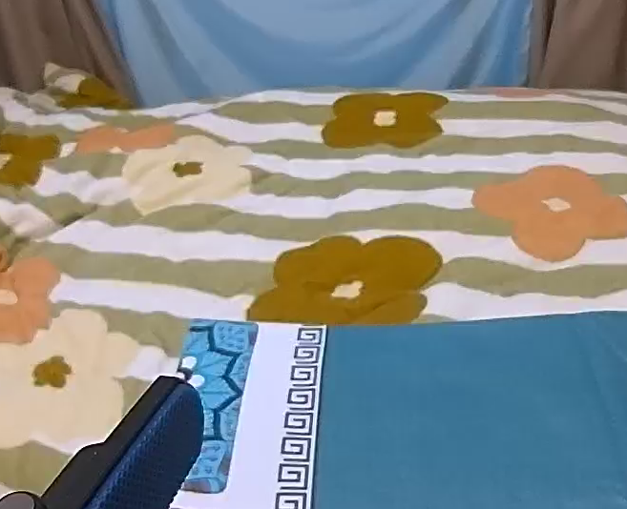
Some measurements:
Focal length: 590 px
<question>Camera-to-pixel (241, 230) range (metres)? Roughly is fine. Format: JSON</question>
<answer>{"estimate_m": 1.00}</answer>
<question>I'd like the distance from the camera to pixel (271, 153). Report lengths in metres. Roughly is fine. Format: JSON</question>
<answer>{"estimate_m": 1.20}</answer>
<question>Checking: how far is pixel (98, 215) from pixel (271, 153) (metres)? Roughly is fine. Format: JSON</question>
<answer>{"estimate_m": 0.38}</answer>
